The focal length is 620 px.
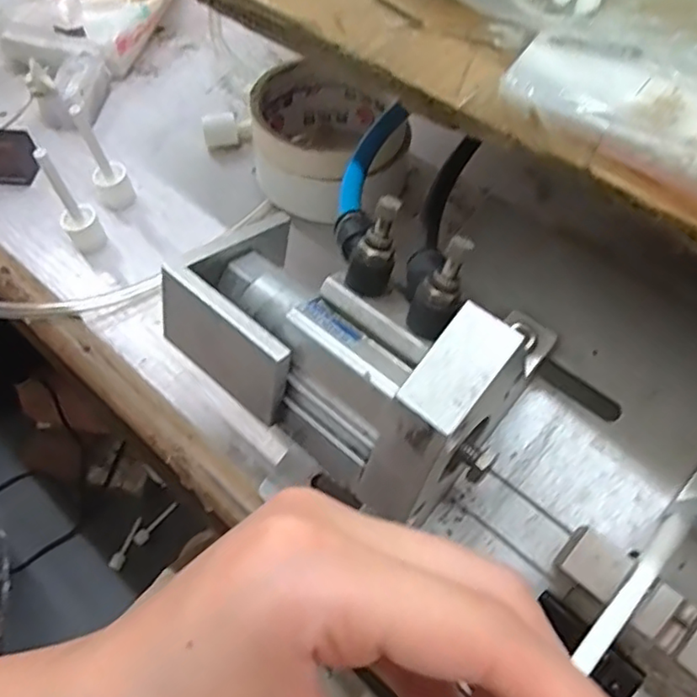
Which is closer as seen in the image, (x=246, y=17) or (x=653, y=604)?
(x=653, y=604)

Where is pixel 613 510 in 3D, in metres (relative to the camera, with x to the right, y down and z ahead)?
(0.094, 0.057, 0.220)

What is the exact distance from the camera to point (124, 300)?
0.331m

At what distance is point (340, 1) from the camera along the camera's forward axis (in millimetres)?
223

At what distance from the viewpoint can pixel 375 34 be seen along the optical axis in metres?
0.212

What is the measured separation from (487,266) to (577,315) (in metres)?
0.040

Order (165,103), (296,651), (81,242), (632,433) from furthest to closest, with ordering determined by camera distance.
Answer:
(165,103) > (81,242) > (632,433) > (296,651)

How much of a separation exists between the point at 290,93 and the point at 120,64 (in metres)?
0.145

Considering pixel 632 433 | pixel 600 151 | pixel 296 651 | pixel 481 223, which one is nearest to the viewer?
pixel 296 651

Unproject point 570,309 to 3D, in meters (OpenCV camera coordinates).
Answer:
(0.088, -0.016, 0.246)

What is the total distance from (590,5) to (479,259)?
0.095m

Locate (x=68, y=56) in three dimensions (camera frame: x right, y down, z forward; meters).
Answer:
(-0.182, -0.190, 0.405)

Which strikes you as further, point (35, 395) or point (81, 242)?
point (35, 395)

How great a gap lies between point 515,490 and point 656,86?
140 mm

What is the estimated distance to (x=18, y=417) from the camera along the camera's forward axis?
97.8 centimetres

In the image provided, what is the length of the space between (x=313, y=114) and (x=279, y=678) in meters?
0.339

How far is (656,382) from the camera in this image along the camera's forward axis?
0.741 feet

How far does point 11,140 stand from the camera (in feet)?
1.229

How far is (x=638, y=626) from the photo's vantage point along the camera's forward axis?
0.181 metres

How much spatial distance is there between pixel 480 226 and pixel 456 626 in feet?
0.602

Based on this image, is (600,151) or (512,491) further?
(512,491)

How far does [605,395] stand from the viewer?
0.230 metres

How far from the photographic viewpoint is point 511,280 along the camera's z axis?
25.3cm
